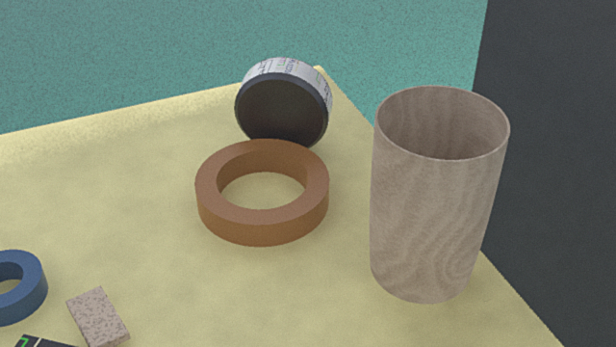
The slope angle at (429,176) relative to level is 90°.
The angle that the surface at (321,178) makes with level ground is 0°.
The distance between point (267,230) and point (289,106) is 122 mm.
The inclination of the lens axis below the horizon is 39°.
